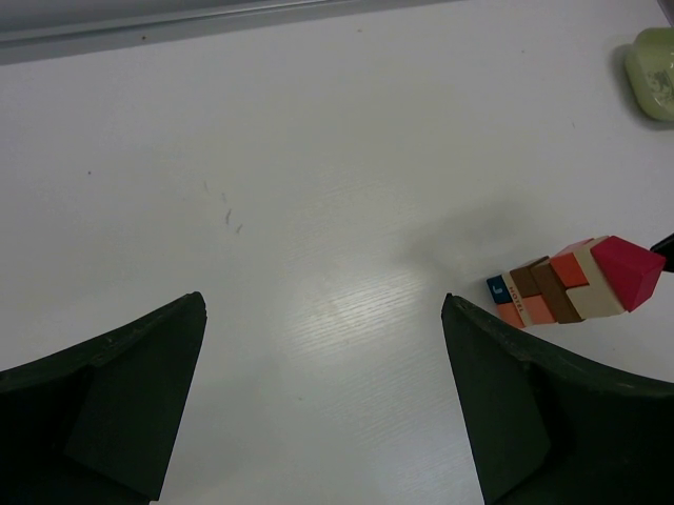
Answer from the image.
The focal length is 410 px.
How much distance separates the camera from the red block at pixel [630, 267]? roughly 310 millimetres
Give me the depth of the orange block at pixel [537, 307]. roughly 411 millimetres
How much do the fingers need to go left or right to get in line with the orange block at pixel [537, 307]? right 205 millimetres
